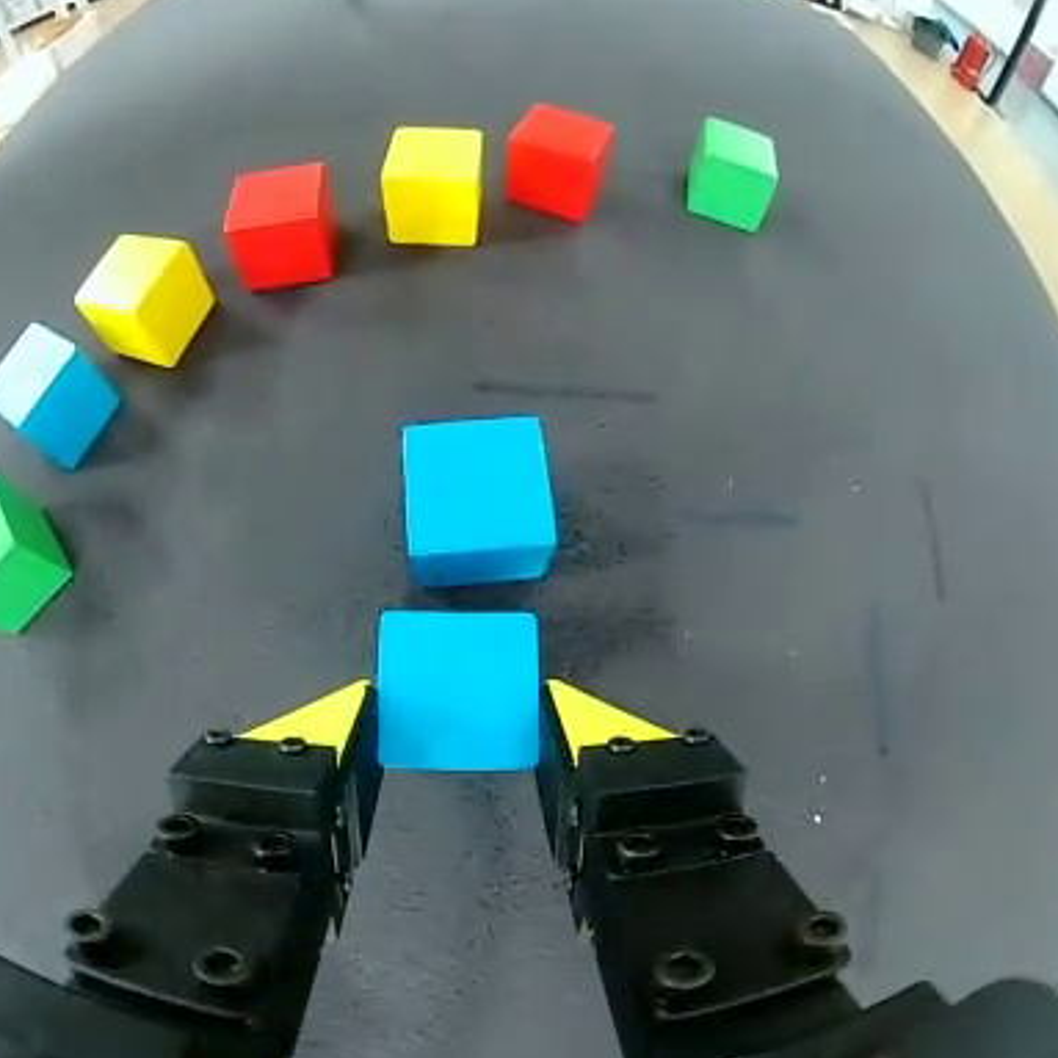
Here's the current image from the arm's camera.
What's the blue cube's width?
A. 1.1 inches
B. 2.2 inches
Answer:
A.
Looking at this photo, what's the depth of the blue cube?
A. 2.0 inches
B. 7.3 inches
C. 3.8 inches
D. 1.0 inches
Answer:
C.
